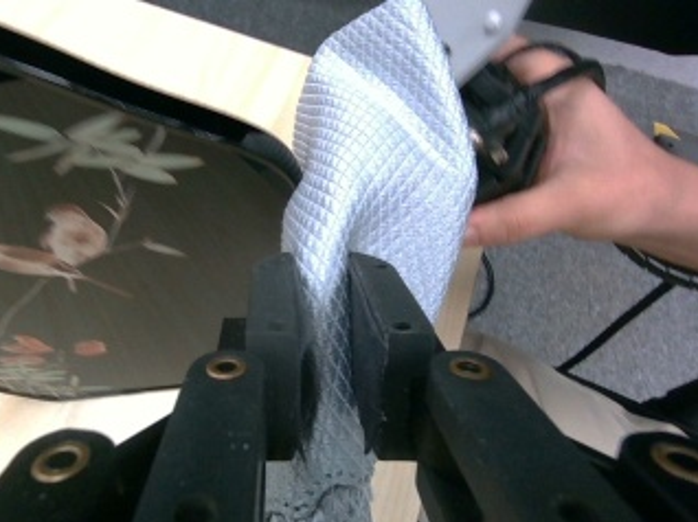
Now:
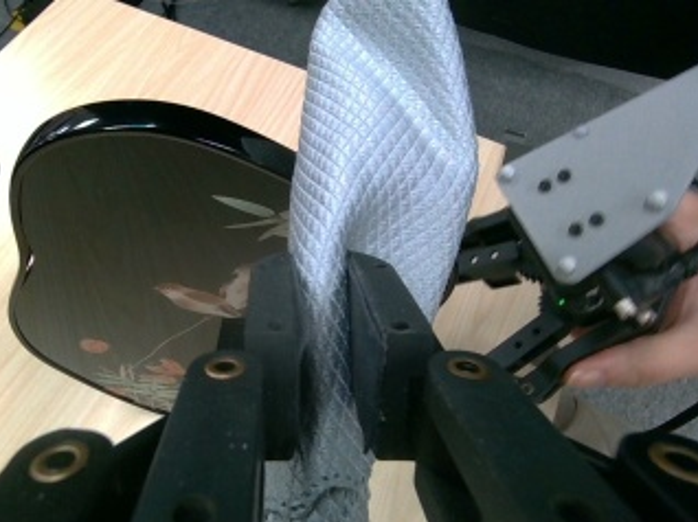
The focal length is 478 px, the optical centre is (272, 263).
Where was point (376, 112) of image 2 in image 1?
moved
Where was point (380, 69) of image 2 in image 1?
moved
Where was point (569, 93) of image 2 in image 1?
hidden
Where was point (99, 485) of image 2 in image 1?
on the gripper
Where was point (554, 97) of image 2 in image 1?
hidden
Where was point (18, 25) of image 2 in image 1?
out of view
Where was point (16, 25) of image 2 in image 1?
out of view
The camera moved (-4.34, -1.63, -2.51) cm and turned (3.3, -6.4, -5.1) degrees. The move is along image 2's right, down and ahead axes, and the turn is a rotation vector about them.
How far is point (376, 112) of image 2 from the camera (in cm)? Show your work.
Match in image 1: it moved, so can't triangulate
Depth by eye ≈ 10.1 cm
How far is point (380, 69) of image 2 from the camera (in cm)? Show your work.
Match in image 1: it moved, so can't triangulate
Depth by eye ≈ 10.2 cm
